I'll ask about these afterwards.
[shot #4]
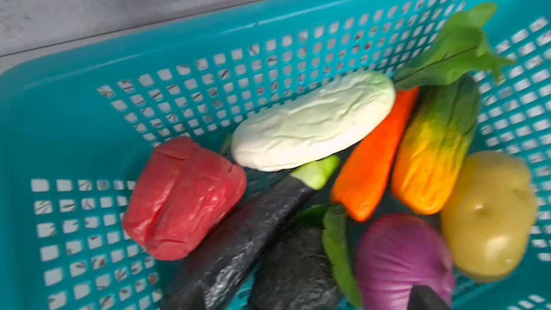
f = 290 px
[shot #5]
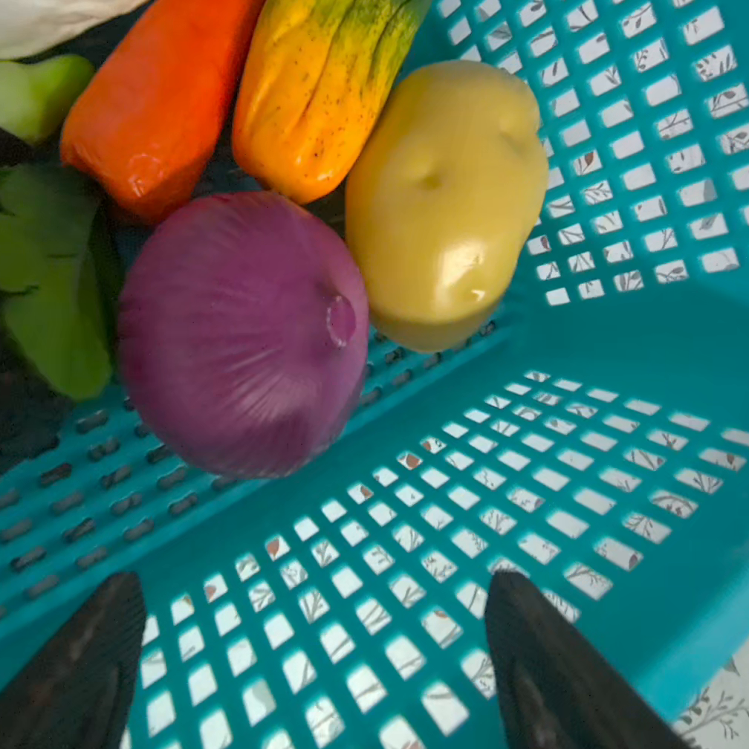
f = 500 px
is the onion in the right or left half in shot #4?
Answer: right
